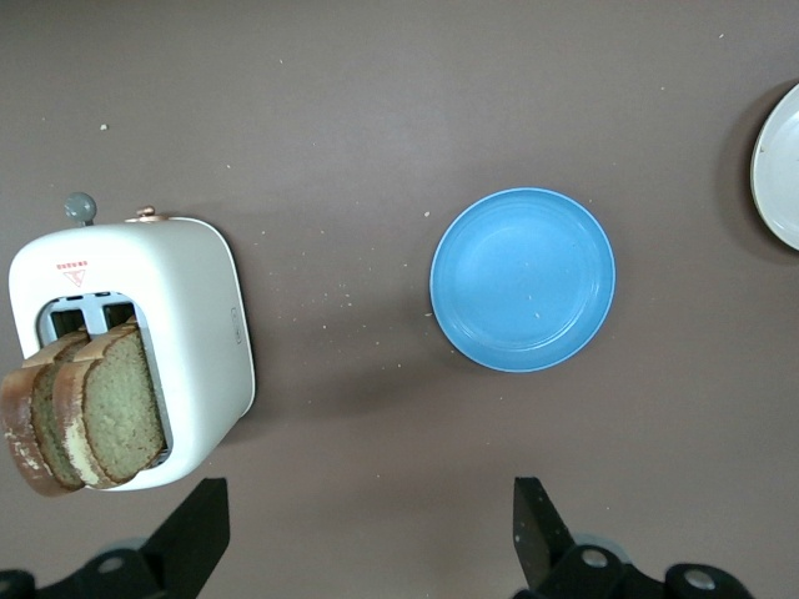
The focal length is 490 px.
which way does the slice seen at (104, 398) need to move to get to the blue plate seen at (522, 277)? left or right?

right

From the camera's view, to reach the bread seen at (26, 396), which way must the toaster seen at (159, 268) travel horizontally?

left

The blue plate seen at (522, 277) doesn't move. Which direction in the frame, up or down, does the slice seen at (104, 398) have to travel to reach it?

up

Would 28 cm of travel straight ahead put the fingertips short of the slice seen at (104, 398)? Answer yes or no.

no

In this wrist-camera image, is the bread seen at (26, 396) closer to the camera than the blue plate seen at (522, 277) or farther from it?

closer

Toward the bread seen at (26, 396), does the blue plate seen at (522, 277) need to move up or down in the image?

down

